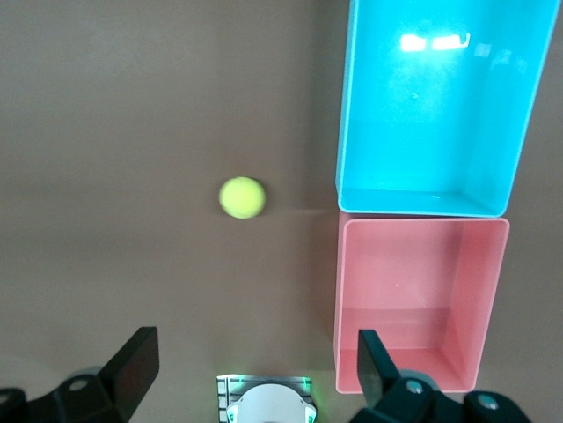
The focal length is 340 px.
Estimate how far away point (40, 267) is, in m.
0.62
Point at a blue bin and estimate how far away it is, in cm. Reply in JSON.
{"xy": [442, 74], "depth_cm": 51.9}
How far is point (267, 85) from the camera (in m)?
0.52
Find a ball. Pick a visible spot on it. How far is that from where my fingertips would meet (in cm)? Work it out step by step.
Where the fingertips would meet: pixel (261, 337), depth ≈ 16.4 cm
Ball: pixel (241, 194), depth ≈ 54.0 cm
Forward = object depth − fingertip depth = 54.0 − 16.4 = 37.6 cm
Right of the fingertips ≈ -5.6 cm
Down from the fingertips ≈ -8.9 cm
Straight-line distance = √(forward² + right² + down²) = √(37.6² + (-5.6)² + (-8.9)²) = 39.0 cm
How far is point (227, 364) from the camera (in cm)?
68.9
